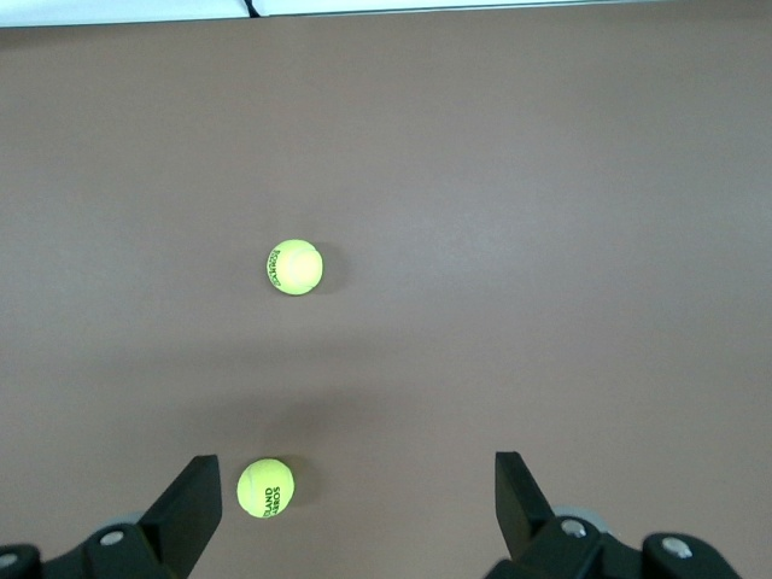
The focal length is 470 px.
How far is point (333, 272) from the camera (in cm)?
60.4
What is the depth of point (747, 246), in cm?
60.6
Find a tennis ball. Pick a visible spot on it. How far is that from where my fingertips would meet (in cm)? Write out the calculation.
Where the fingertips would meet: at (358, 461), depth ≈ 16.4 cm
Tennis ball: at (296, 265), depth ≈ 54.2 cm
Ahead = object depth - fingertip depth = 54.2 - 16.4 = 37.8 cm
Right of the fingertips ≈ -9.7 cm
Down from the fingertips ≈ -8.9 cm
Total distance = √(ahead² + right² + down²) = √(37.8² + (-9.7)² + (-8.9)²) = 40.0 cm
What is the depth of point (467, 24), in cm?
60.0
